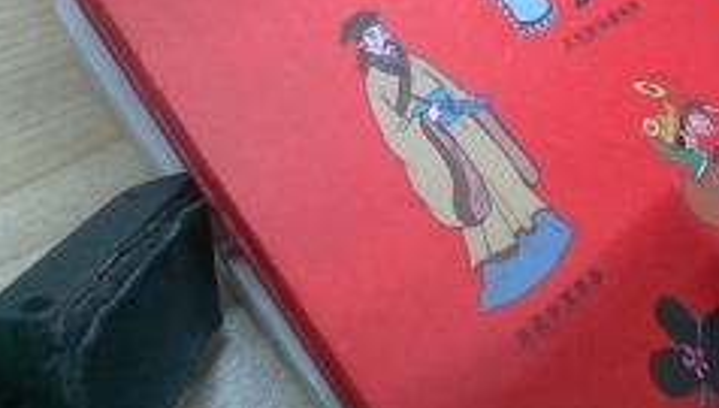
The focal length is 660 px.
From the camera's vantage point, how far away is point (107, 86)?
0.113 meters

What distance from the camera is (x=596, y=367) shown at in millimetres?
83

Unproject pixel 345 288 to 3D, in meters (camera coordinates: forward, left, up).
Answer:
(0.081, 0.001, -0.010)

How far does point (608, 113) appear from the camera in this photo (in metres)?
0.097

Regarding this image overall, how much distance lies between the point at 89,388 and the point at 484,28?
0.236 feet

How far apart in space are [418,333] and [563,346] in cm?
1.9

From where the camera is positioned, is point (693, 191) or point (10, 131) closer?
point (693, 191)

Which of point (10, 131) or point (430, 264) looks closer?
point (430, 264)

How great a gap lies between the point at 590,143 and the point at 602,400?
3.7 cm

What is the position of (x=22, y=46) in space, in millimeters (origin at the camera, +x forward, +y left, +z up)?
(127, 63, 30)

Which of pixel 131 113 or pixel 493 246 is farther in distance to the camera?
pixel 131 113

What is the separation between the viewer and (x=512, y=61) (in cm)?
9.8

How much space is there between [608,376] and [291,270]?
42 millimetres

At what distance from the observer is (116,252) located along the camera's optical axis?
7.3 centimetres

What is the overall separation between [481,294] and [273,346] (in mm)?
39

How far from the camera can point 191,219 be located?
0.283ft

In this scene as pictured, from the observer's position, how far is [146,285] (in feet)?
0.246

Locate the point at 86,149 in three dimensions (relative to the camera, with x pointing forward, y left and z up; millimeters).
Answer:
(120, 48, 10)

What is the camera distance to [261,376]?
0.354 feet

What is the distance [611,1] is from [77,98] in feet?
0.321

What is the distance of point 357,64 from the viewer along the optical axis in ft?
0.307
